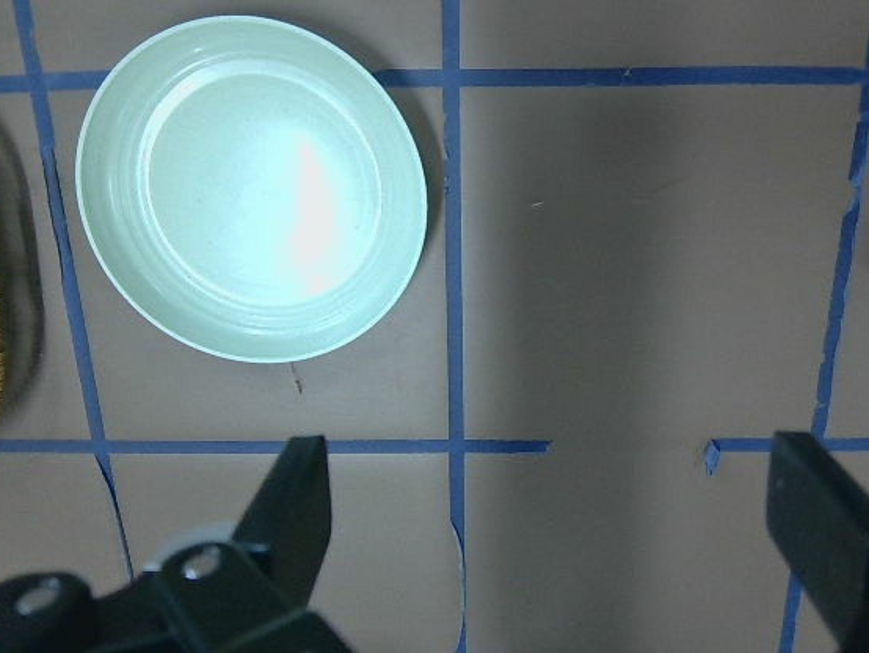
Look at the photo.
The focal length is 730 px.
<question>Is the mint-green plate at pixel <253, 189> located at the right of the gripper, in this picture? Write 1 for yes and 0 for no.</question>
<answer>0</answer>
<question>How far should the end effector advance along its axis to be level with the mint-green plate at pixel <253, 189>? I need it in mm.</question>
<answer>About 280 millimeters.</answer>
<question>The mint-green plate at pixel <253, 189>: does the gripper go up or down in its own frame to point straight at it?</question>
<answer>Up.</answer>
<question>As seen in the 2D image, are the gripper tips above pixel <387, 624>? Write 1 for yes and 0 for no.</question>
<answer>1.</answer>
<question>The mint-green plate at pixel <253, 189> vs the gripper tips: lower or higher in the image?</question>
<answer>Higher.</answer>
